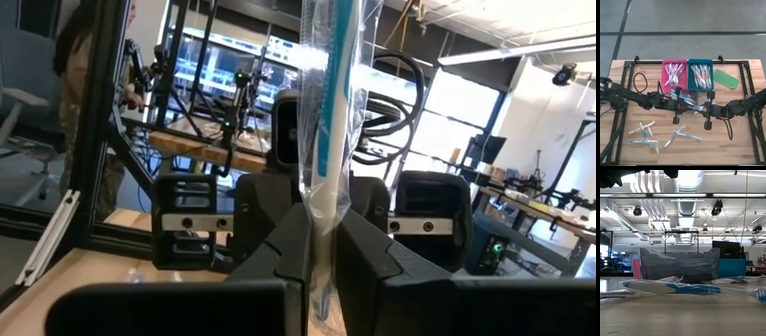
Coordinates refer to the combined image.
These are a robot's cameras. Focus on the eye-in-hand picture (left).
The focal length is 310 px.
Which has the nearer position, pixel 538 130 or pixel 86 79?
pixel 86 79

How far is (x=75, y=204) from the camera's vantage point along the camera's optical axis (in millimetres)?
512

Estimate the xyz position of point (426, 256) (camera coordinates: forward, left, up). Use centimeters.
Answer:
(19.2, -8.0, -5.5)

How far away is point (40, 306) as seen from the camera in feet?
1.335

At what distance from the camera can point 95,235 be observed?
56.6cm

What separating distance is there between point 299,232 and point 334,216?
14mm

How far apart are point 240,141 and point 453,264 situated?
160.9 centimetres

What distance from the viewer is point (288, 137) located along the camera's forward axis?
0.225 m

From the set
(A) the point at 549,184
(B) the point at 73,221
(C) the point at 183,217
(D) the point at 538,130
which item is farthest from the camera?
(D) the point at 538,130

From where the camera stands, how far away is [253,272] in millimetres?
62

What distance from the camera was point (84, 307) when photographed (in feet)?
0.115

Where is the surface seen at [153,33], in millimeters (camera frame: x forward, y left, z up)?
(3349, 1579, 1469)

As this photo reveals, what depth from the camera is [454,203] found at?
0.186m

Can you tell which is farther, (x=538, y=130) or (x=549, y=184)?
(x=538, y=130)

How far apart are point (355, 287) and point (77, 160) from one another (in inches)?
22.50

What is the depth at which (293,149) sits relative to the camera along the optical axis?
22.9 cm

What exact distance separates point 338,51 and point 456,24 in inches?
203.51
